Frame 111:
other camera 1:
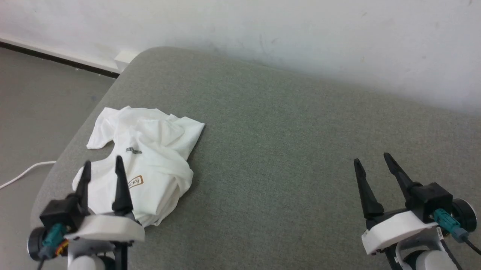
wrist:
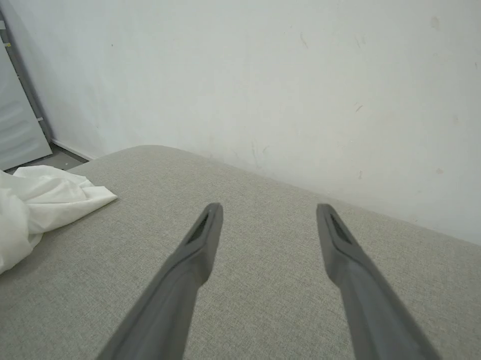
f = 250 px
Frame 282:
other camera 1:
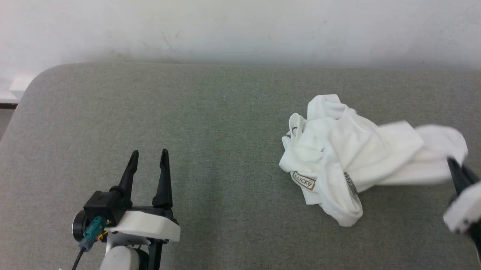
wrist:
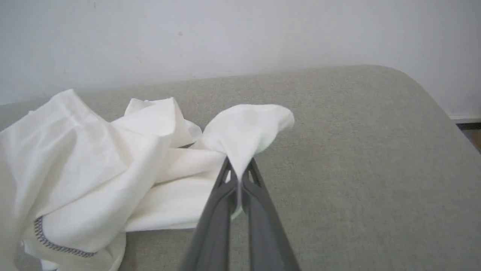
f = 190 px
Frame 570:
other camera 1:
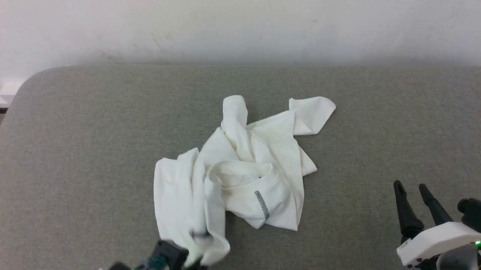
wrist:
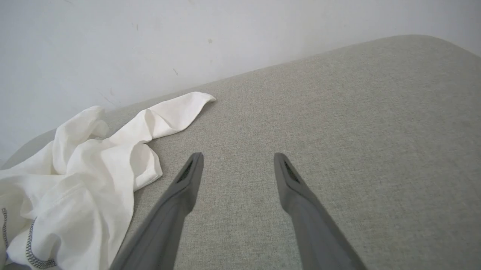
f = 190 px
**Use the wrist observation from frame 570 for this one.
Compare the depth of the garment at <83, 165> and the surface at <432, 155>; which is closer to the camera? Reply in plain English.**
Looks like the surface at <432, 155>.

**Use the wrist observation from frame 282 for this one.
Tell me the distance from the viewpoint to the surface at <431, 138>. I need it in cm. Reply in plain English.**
Depth: 23.8 cm.

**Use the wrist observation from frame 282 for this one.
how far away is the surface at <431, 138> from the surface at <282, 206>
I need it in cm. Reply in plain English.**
Somewhere around 23.0 cm.

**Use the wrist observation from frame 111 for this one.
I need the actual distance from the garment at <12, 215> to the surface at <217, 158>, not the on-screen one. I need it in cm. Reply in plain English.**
I'd say 46.0 cm.

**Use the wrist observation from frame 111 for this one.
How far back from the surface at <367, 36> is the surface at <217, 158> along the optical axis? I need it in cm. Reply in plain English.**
The surface at <217, 158> is farther by 35.6 cm.

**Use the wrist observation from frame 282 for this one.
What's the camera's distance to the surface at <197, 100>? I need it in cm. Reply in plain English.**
Around 32.3 cm.

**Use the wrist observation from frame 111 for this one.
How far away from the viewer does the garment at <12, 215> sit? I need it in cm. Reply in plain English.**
It's 30.5 cm away.

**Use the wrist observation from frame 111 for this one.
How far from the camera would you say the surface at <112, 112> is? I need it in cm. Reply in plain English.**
I'd say 96.7 cm.

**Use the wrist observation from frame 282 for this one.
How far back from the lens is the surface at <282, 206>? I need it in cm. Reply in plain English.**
The surface at <282, 206> sits about 19.5 cm away.

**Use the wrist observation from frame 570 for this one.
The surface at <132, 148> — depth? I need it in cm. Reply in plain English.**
24.2 cm.

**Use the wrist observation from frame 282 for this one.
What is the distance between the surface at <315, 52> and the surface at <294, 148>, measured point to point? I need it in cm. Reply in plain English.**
Looks like 30.8 cm.

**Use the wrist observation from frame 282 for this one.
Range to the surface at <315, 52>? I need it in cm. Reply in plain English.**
Around 43.5 cm.

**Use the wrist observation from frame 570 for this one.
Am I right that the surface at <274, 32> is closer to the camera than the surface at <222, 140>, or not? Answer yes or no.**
No

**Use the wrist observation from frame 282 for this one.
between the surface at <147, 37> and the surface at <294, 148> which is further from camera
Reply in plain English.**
Farther: the surface at <147, 37>

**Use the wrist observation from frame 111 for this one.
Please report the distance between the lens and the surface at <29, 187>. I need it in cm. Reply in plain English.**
37.1 cm from the camera.

